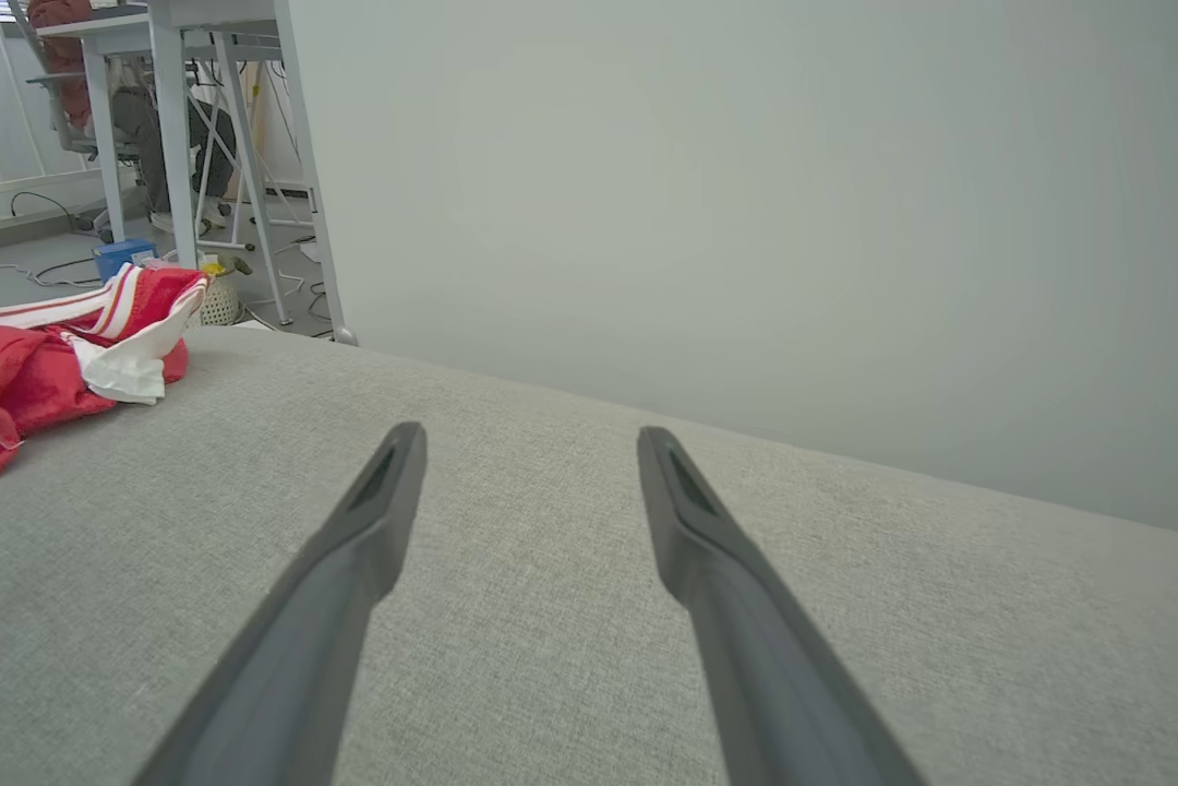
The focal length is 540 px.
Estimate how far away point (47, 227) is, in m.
2.242
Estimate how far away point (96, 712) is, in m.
0.197
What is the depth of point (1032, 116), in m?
0.356
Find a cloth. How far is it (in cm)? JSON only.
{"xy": [26, 367], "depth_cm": 34.2}
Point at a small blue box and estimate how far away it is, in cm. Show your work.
Pixel: (137, 247)
Endpoints: (97, 267), (147, 240)
Size in the image = sqrt((147 - 97)^2 + (267 - 240)^2) = 57 px
True size: about 14.3 cm
Distance = focal length * true size / size in the image = 540 * 14.3 / 57 = 135.5 cm
